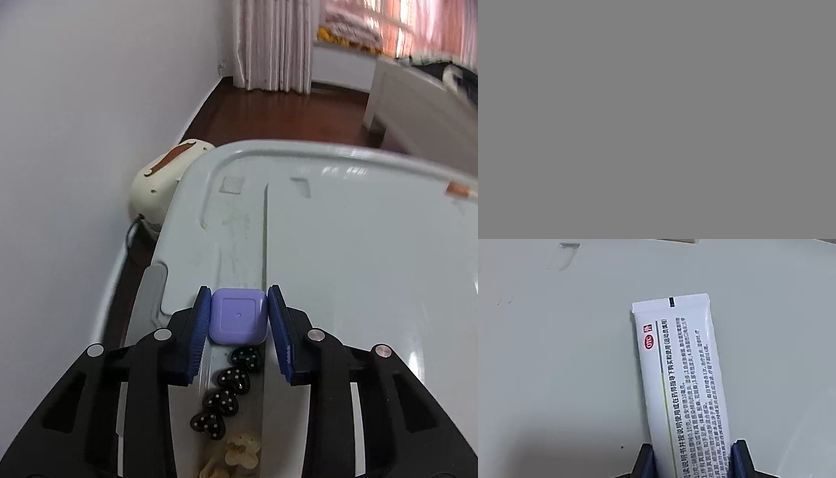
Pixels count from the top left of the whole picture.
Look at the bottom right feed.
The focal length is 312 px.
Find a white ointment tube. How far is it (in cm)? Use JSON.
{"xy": [685, 412], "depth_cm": 12.1}
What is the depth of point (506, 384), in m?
0.14
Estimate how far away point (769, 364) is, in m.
0.14
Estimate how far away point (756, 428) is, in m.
0.13
